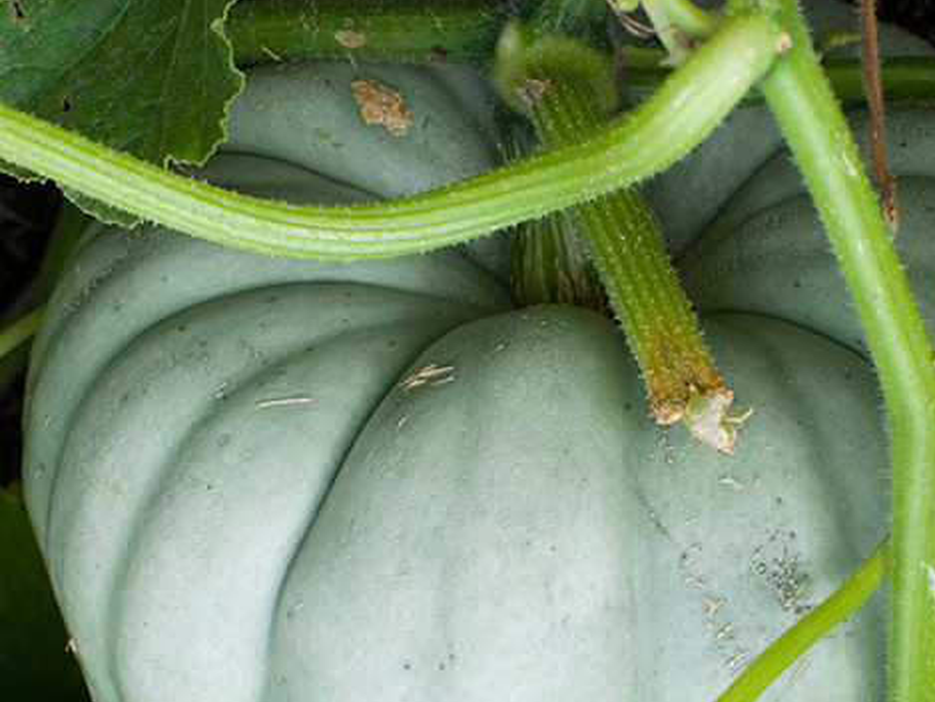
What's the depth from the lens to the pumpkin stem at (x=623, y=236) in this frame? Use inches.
23.5
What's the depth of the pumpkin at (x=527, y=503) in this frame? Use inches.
22.2
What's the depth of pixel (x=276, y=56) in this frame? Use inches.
26.4
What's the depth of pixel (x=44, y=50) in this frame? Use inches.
24.9
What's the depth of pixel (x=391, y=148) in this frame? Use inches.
26.6
